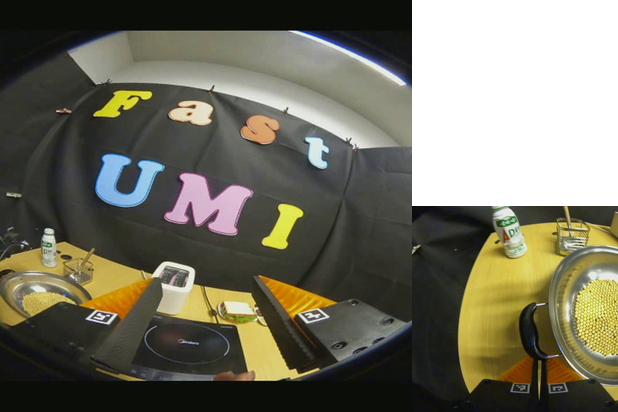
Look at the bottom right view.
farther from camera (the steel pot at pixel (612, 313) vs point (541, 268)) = point (541, 268)
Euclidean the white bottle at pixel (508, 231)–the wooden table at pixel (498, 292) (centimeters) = 16
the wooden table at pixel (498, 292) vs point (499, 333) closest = point (499, 333)
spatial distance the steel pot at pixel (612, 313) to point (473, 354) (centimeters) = 29
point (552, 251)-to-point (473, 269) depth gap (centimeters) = 5
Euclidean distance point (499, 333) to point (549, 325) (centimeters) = 10
